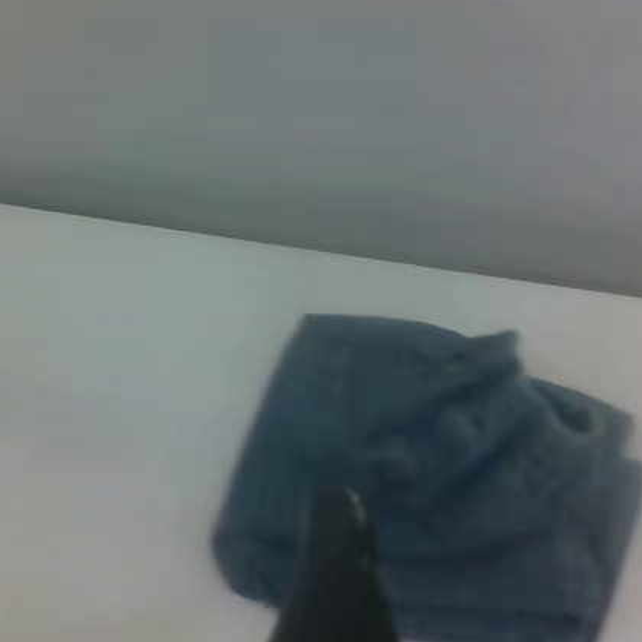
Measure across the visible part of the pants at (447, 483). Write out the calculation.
True size ≈ 28.0 cm
Edges: (248, 434), (630, 528)
Size in the image = √((630 − 248)² + (528 − 434)²) = 393 px
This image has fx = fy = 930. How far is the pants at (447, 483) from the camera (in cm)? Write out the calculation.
Distance = focal length × true size / size in the image = 930 × 28.0 / 393 = 66.3 cm
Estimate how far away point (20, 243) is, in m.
1.00
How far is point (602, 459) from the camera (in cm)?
69.3
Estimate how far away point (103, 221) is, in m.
1.01
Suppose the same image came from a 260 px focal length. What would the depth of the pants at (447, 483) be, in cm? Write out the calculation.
Distance = focal length × true size / size in the image = 260 × 28.0 / 393 = 18.5 cm
